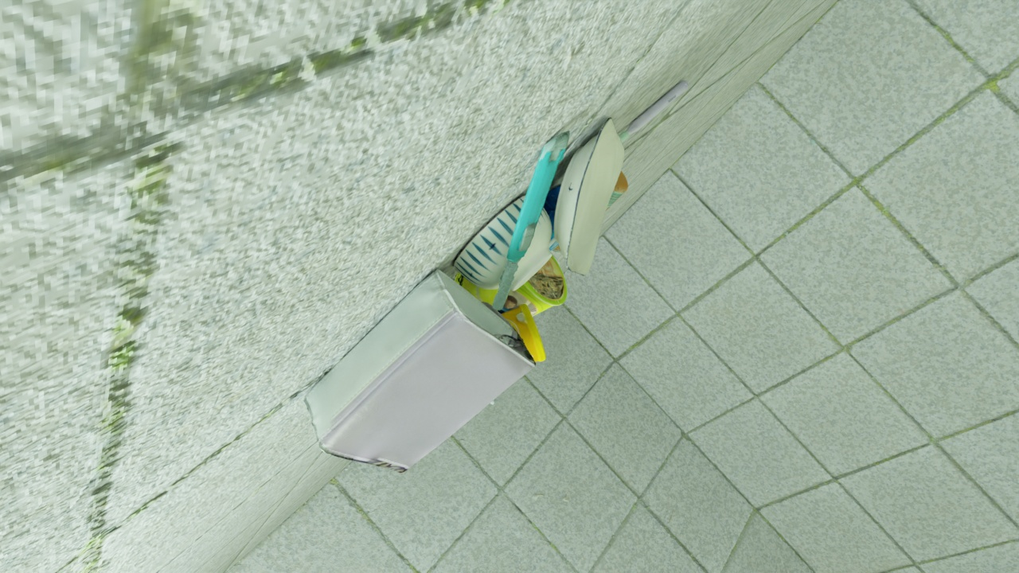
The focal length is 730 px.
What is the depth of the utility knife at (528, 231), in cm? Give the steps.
Opposite edges: (559, 134), (494, 309)
Real size parallel to the image plane ≈ 18.0 cm
Size in the image = sqrt((559 - 494)^2 + (309 - 134)^2) = 187 px
Depth = focal length * real size / size in the image = 730 * 18.0 / 187 = 70.3 cm
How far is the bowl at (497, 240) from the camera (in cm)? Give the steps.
Opposite edges: (473, 285), (546, 212)
Real size parallel to the image plane ≈ 11.1 cm
Size in the image = sqrt((546 - 473)^2 + (285 - 212)^2) = 103 px
Depth = focal length * real size / size in the image = 730 * 11.1 / 103 = 78.7 cm
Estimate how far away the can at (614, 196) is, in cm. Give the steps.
Opposite edges: (627, 178), (556, 250)
Real size parallel to the image plane ≈ 14.3 cm
Size in the image = sqrt((627 - 556)^2 + (250 - 178)^2) = 101 px
Depth = focal length * real size / size in the image = 730 * 14.3 / 101 = 103.4 cm
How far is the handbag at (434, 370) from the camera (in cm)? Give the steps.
Opposite edges: (330, 454), (494, 310)
Real size parallel to the image plane ≈ 22.6 cm
Size in the image = sqrt((494 - 330)^2 + (454 - 310)^2) = 218 px
Depth = focal length * real size / size in the image = 730 * 22.6 / 218 = 75.7 cm
